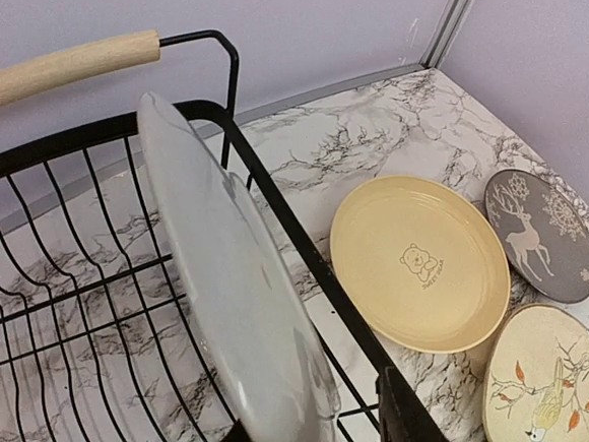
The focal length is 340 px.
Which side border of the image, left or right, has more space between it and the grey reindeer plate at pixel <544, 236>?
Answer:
Left
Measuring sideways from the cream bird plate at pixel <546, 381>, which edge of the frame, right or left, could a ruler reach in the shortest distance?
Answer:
Right
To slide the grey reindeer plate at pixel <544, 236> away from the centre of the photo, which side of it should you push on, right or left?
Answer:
Left
